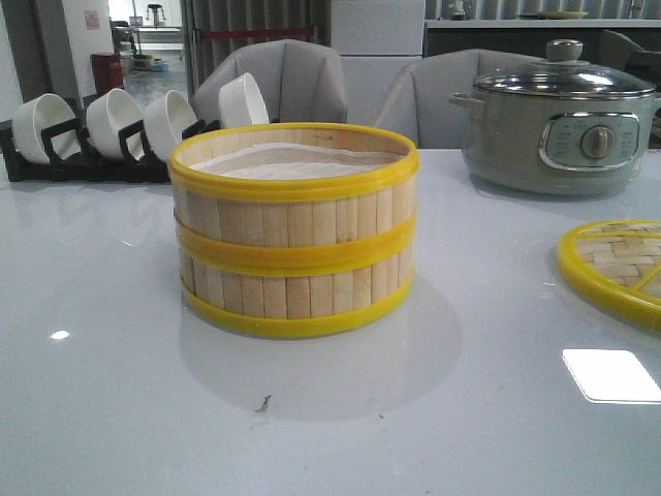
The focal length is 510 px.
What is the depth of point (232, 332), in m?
0.410
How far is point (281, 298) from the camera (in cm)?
38.9
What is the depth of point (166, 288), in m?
0.482
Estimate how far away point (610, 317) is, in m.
0.426
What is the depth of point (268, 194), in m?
0.358
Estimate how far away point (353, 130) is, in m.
0.537
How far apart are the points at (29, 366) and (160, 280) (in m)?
0.146
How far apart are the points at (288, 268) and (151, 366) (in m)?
0.124
